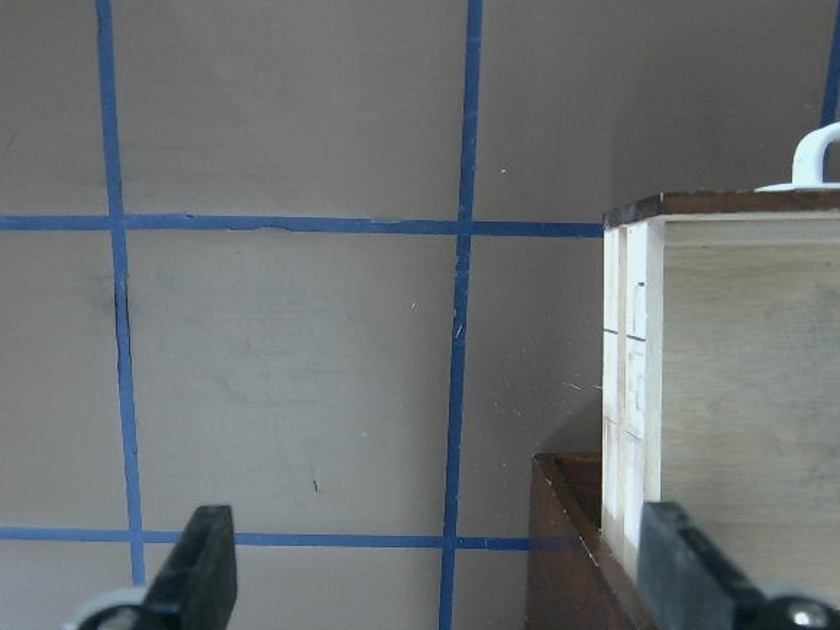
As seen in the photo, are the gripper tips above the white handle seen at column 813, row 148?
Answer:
No.
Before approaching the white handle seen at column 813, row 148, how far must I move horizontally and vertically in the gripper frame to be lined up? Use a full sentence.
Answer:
To line the gripper up with the white handle seen at column 813, row 148 in its own frame, it should move 19.2 cm right and 9.8 cm up.
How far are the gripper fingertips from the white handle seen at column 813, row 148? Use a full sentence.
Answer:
The white handle seen at column 813, row 148 sits 29.2 cm from the gripper's fingertips.
